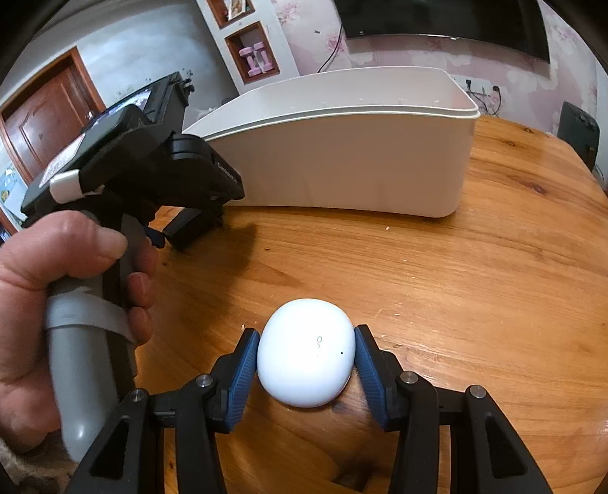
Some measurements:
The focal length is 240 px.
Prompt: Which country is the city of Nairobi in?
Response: Nairobi is in Kenya.

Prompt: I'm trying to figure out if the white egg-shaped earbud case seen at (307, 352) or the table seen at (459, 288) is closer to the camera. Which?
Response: The white egg-shaped earbud case.

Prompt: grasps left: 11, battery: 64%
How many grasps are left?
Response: 11 grasps

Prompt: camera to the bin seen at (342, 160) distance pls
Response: 0.148 m.

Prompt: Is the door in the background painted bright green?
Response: No, the door in the background is reddish-brown.

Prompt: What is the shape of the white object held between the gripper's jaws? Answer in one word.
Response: Oval

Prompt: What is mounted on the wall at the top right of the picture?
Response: It is a dark flat-screen TV.

